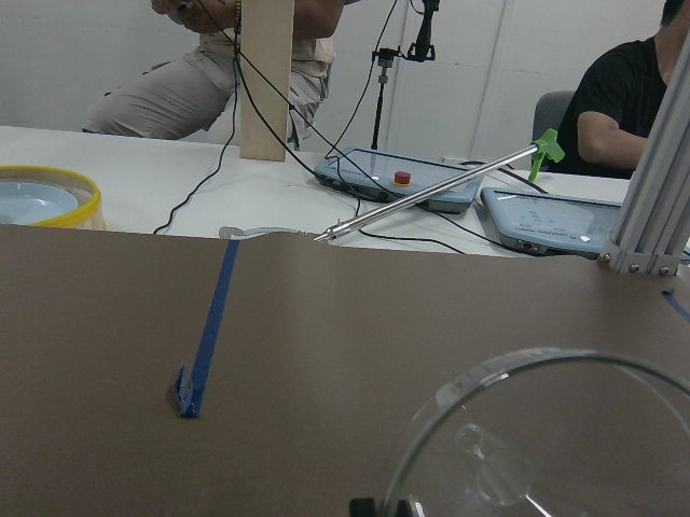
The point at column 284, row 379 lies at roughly 0.309 m from the camera.
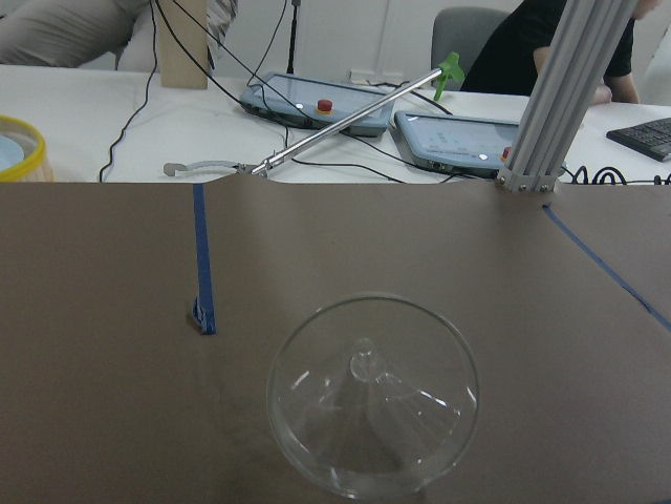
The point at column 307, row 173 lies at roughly 0.729 m from the camera.
